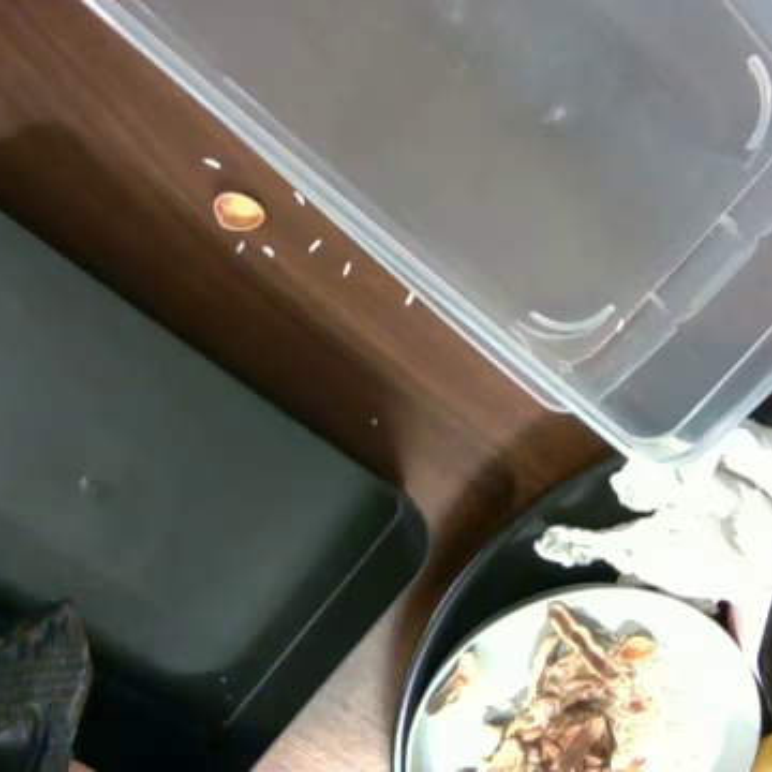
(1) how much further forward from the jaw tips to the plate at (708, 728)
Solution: 180 mm along the approach axis.
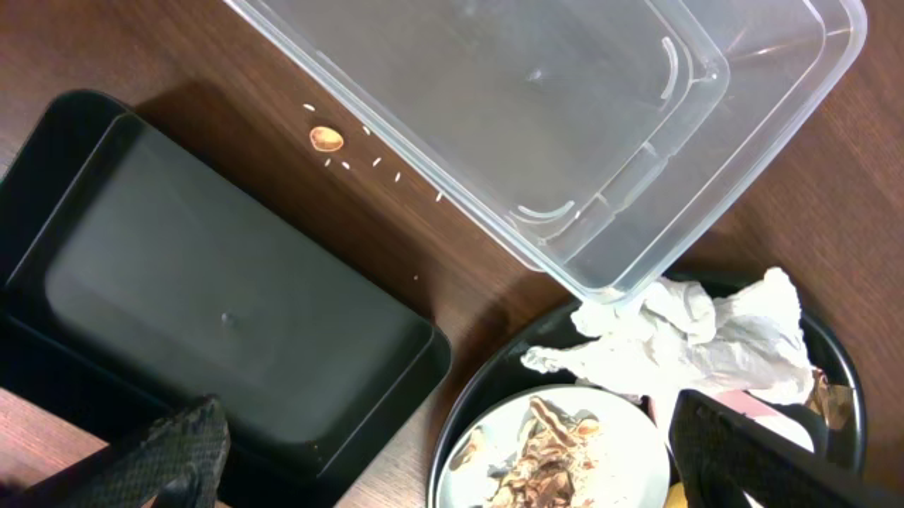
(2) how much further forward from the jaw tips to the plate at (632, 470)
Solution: 182 mm along the approach axis.
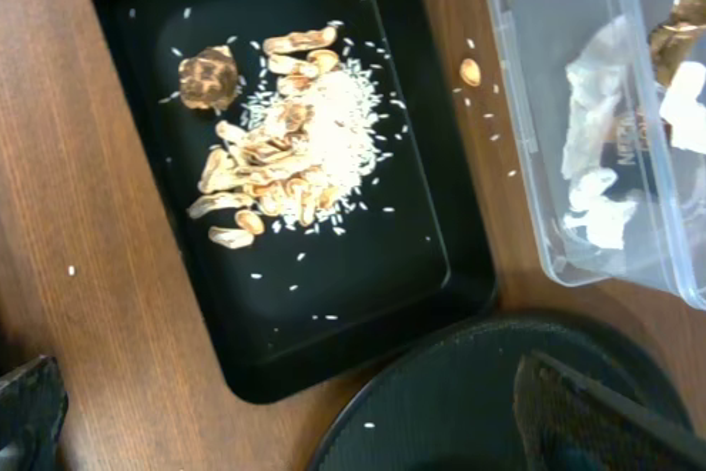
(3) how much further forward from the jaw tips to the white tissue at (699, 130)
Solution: 274 mm along the approach axis.
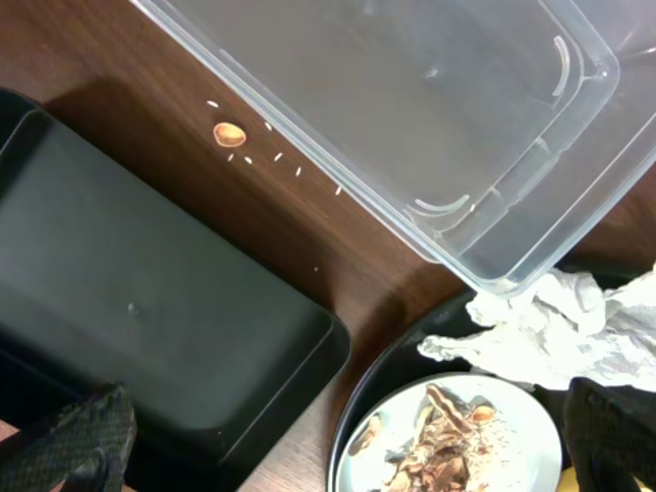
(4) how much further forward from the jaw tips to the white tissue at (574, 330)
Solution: 189 mm along the approach axis.
